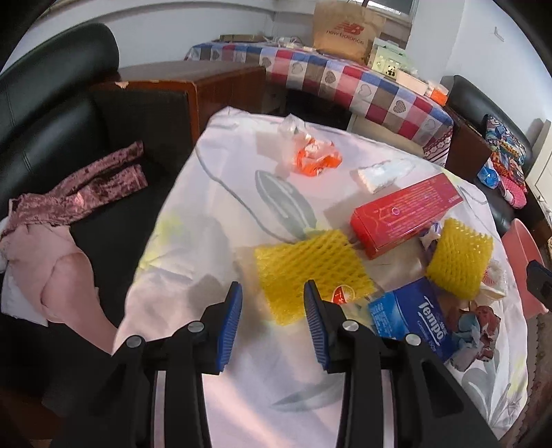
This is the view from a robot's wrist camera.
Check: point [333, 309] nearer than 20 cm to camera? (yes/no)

yes

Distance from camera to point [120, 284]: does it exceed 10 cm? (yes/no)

yes

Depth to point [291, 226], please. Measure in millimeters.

In camera coordinates, point [291, 226] has a depth of 184 mm.

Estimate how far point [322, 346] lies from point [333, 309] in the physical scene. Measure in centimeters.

As the crow flies, point [333, 309] to point [322, 346] is 2.2 cm.

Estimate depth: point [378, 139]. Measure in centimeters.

Looking through the camera, point [378, 139] is about 82.4 cm away.

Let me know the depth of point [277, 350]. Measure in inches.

Point [277, 350] sits 4.9 in from the camera.

